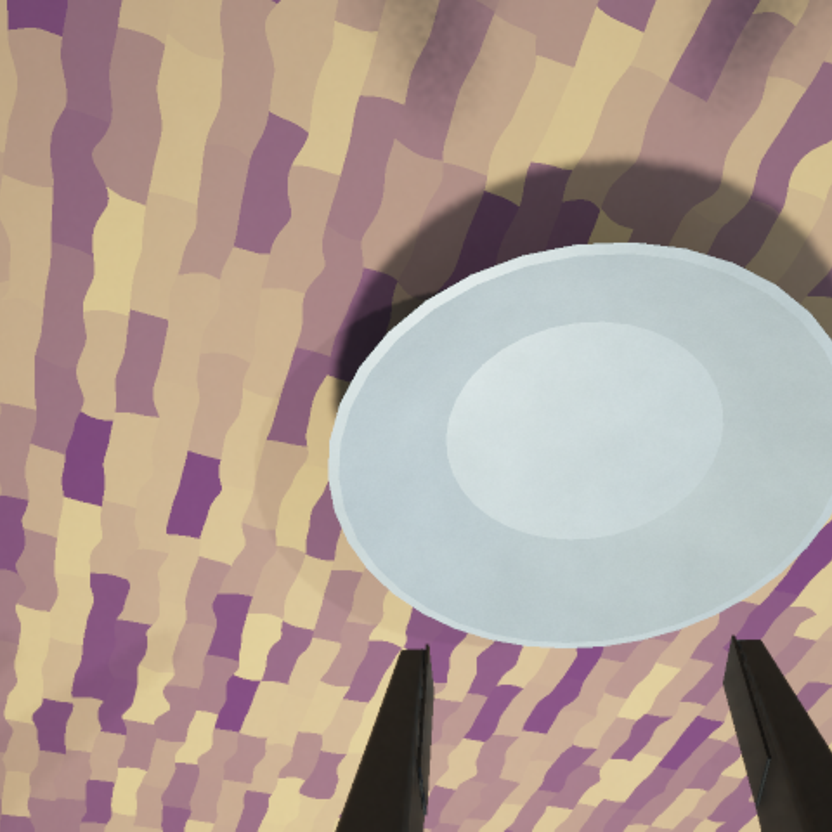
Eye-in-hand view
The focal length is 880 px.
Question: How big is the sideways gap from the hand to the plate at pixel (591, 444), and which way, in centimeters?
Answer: Estimate: 1.6 centimeters right.

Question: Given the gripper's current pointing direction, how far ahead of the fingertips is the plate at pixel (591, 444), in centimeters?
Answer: The plate at pixel (591, 444) is 11.9 centimeters ahead.

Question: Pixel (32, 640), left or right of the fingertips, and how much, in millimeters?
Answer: About 184 millimeters left, I think.

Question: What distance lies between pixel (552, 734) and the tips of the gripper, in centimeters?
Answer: The gap is 24.1 centimeters.

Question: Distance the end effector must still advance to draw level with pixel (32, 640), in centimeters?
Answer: Estimated 12.0 centimeters.

